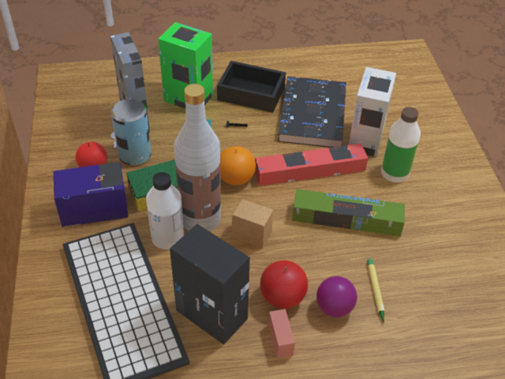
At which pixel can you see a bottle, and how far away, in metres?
[198,165], 1.124 metres

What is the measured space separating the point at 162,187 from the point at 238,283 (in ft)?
0.717

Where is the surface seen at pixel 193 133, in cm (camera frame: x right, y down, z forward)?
(-9.4, -9.0, 109.7)

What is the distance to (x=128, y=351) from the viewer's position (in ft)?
3.512

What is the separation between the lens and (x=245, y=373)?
1065mm

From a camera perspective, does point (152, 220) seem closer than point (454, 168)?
Yes

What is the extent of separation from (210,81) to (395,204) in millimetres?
487

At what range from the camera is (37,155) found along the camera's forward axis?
137.7 centimetres

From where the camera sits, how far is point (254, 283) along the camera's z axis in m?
1.180

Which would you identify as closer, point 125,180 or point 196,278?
point 196,278

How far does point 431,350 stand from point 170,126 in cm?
69.2

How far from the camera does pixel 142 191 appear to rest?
1.264 metres

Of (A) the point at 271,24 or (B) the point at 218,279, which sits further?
(A) the point at 271,24

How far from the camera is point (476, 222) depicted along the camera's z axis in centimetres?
128.6

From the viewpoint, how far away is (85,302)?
1129 mm

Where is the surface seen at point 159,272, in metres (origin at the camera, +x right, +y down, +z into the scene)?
(-0.160, 0.144, 1.191)

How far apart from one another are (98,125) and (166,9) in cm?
153.2

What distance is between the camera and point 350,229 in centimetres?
126.7
